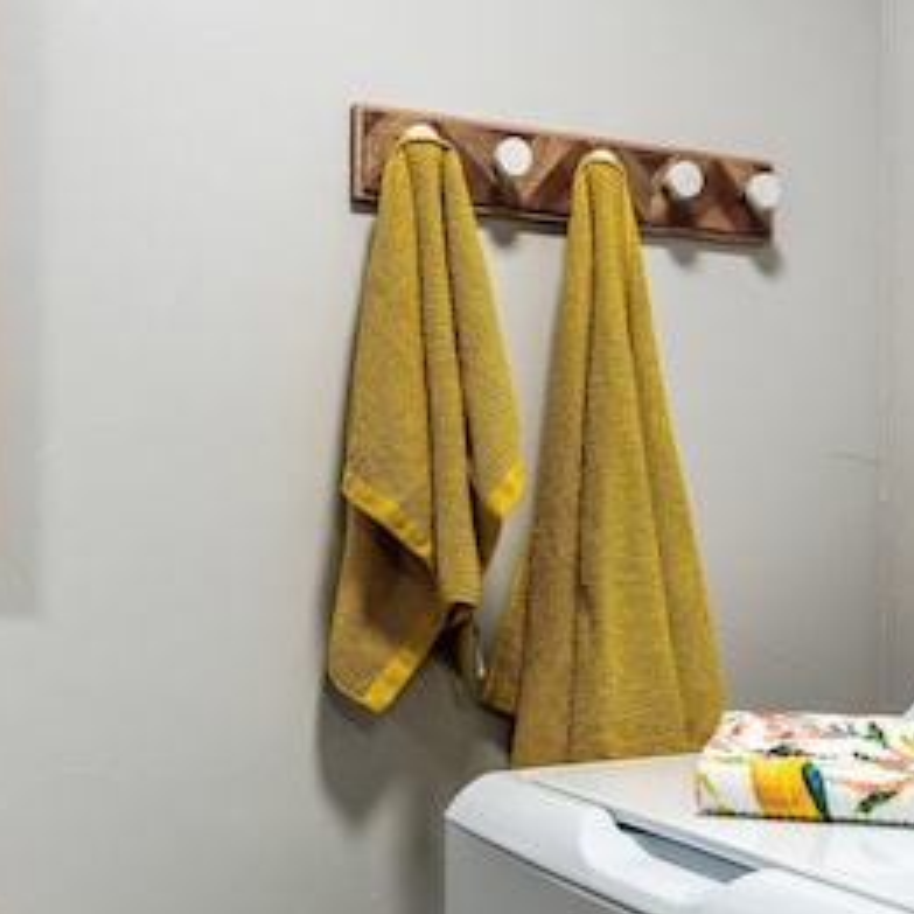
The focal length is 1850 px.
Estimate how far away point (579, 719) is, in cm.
157.9
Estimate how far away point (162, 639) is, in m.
1.532
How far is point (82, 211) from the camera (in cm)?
149.6
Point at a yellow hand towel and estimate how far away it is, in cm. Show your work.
Pixel: (604, 530)
Opposite edges: (604, 159), (604, 754)
Size in the image = 754 - 159 = 595 px
Real size: about 51.9 cm
Depth = focal length * real size / size in the image = 1850 * 51.9 / 595 = 161.4 cm
